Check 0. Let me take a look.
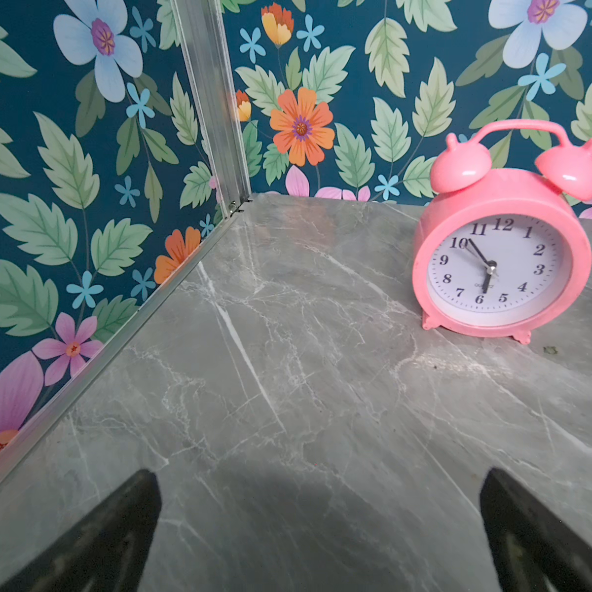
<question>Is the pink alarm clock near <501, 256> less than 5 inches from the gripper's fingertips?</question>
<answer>Nope.</answer>
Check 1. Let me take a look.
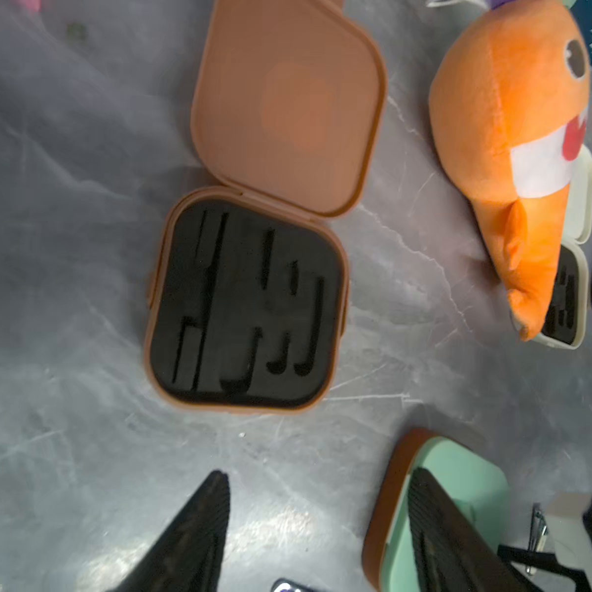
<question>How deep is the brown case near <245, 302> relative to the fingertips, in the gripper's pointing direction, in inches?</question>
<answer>4.0 inches.</answer>
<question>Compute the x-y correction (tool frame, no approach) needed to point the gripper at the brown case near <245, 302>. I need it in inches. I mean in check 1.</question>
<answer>Left by 1.8 inches and up by 0.1 inches.</answer>
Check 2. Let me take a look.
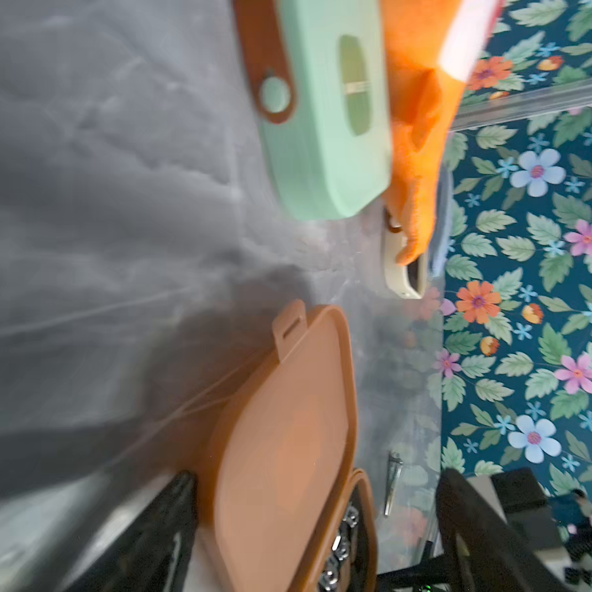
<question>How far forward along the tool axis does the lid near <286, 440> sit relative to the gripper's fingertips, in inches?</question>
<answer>1.1 inches.</answer>
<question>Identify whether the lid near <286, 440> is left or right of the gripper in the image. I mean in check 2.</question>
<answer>Left.</answer>
